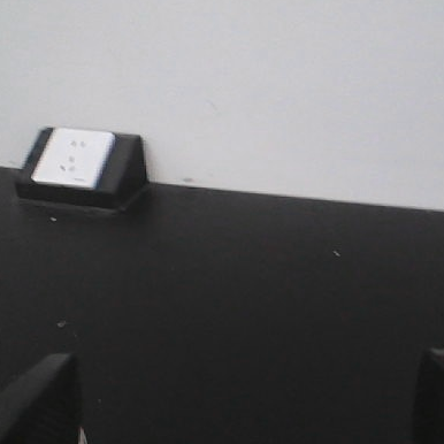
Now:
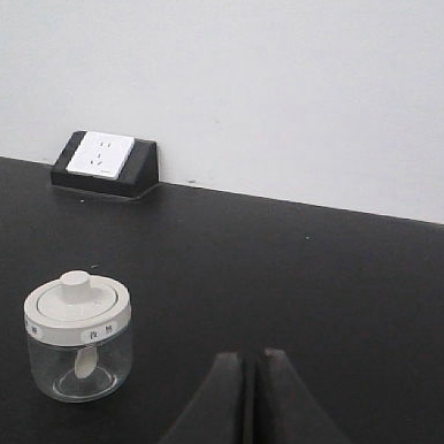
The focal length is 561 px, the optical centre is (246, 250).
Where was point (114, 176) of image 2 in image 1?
[90, 185]
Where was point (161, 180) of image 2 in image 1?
[151, 180]
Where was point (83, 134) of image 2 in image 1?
[51, 131]
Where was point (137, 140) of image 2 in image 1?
[117, 136]
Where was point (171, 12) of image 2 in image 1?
out of view
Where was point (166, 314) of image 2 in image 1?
[155, 400]
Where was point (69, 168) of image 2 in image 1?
[35, 177]
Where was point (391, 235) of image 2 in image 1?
[442, 240]
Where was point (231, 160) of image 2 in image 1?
[233, 152]
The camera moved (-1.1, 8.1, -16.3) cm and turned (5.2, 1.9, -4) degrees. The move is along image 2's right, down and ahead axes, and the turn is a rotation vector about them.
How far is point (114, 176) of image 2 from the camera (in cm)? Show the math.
Same point in image 1: (90, 185)
Lens distortion: small
With the camera's turn undone = (90, 185) rotated by (-5.2, -1.9, 4) degrees = (74, 224)
Shift in y = 224 - 176 = 48 px
Pixels from centre = 224 - 250 = -26 px
Depth = (focal length * move down - pixels from centre * move ahead) / shift = (561 * 8.1 - (-26) * (-16.3)) / 48 = (4544.1 - 423.8) / 48 = 4120.3 / 48 = 85.8 cm
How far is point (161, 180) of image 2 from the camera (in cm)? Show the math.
Same point in image 1: (151, 180)
Lens distortion: small
With the camera's turn undone = (151, 180) rotated by (-5.2, -1.9, 4) degrees = (136, 224)
Shift in y = 224 - 180 = 44 px
Pixels from centre = 224 - 250 = -26 px
Depth = (focal length * move down - pixels from centre * move ahead) / shift = (561 * 8.1 - (-26) * (-16.3)) / 44 = (4544.1 - 423.8) / 44 = 4120.3 / 44 = 93.6 cm
